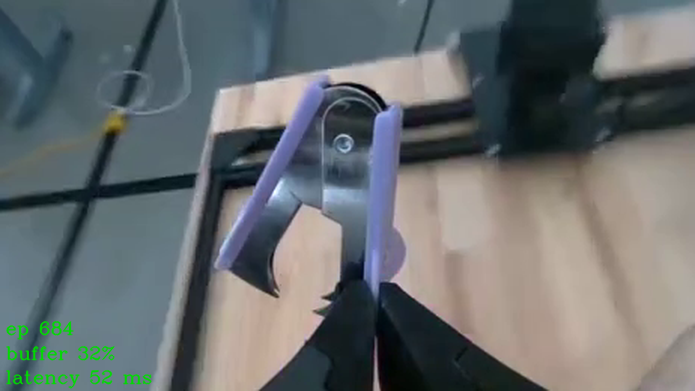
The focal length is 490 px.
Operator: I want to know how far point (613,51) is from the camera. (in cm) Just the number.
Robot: 59.2
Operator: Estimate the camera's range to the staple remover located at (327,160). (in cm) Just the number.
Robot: 10.2
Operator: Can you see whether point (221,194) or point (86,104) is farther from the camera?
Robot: point (86,104)
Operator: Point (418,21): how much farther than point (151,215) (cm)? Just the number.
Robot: 36.2
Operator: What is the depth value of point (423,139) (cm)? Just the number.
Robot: 55.9
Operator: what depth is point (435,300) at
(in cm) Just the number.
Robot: 45.3
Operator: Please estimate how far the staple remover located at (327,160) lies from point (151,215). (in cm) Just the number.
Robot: 178.4
